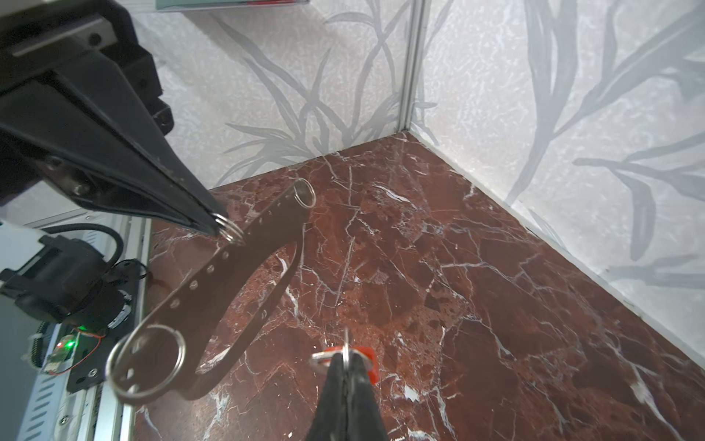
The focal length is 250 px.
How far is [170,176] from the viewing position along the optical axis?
0.112m

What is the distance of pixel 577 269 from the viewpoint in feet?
1.425

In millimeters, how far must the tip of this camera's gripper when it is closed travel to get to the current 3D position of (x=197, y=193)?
96

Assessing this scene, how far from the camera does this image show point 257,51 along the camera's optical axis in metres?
0.541

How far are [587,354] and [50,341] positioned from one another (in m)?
0.799

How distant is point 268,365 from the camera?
1.165ft

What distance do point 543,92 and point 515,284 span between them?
1.061 feet

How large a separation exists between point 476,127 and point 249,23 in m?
0.540

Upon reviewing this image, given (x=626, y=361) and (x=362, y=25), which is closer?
(x=626, y=361)

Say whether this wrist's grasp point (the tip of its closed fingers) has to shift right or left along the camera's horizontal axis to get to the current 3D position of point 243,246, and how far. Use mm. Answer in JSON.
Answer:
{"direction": "left", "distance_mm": 55}

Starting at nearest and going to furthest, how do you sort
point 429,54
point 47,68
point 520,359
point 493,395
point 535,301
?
1. point 47,68
2. point 493,395
3. point 520,359
4. point 535,301
5. point 429,54

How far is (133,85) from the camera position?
0.450ft

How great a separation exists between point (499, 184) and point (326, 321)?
0.488 metres

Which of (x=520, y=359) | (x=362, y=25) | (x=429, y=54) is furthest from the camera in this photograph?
(x=429, y=54)

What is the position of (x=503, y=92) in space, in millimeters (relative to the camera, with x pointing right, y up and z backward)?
(326, 248, -506)

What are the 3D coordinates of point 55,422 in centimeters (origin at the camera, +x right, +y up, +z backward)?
(-37.0, -24.1, -31.8)

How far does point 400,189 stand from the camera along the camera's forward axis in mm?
589

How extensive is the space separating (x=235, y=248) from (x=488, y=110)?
1.996ft

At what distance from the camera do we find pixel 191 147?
1.988 feet

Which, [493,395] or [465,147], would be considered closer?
[493,395]

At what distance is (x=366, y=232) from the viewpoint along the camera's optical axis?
0.507 meters

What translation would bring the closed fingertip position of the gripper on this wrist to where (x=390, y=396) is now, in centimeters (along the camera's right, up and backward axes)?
(6.3, -16.4, -23.1)

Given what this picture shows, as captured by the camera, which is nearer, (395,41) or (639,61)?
(639,61)

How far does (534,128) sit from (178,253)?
2.383ft

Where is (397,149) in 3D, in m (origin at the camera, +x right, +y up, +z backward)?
(0.151, 0.193, -0.702)

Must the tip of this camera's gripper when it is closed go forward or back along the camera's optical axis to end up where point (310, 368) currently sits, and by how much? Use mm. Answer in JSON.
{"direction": "forward", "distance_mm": 256}

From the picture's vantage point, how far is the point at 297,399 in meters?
0.328
